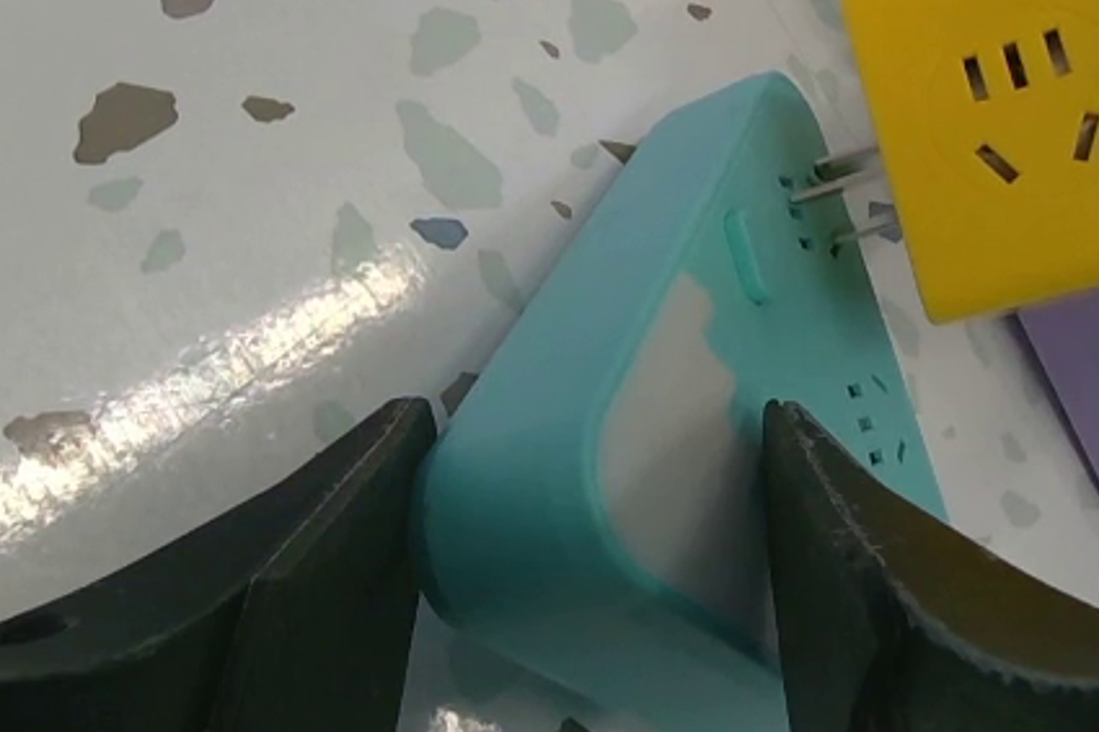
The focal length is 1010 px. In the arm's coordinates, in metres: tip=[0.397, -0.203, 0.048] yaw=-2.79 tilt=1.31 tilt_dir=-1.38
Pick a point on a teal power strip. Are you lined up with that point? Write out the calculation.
Teal power strip: at (590, 536)
Where the gripper would land, going straight down: (594, 420)
Gap right in the picture ≈ -0.014 m
Gap up in the picture ≈ -0.021 m
Picture right, in the arm's axes = (cos(yaw), sin(yaw)) = (cos(-2.79), sin(-2.79)) = (-0.939, -0.344)
Picture up, in the arm's axes = (-sin(yaw), cos(yaw)) = (0.344, -0.939)
Move = gap right × picture right + gap up × picture up = -0.014 × (-0.939, -0.344) + (-0.021) × (0.344, -0.939) = (0.006, 0.025) m
Goal = tip + move = (0.397, -0.203) + (0.006, 0.025) = (0.403, -0.178) m
Distance to move = √(0.006² + 0.025²) = 0.026 m
Lined up (within 0.02 m)? 0.026 ≥ 0.02, so no
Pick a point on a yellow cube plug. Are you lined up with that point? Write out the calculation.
Yellow cube plug: at (1074, 76)
Where the gripper would land, going straight down: (594, 420)
Gap right in the picture ≈ 0.053 m
Gap up in the picture ≈ 0.050 m
Picture right, in the arm's axes = (cos(yaw), sin(yaw)) = (cos(-2.79), sin(-2.79)) = (-0.939, -0.344)
Picture up, in the arm's axes = (-sin(yaw), cos(yaw)) = (0.344, -0.939)
Move = gap right × picture right + gap up × picture up = 0.053 × (-0.939, -0.344) + 0.050 × (0.344, -0.939) = (-0.033, -0.065) m
Goal = tip + move = (0.397, -0.203) + (-0.033, -0.065) = (0.364, -0.268) m
Distance to move = √((-0.033)² + (-0.065)²) = 0.073 m
Lined up (within 0.02 m)? 0.073 ≥ 0.02, so no
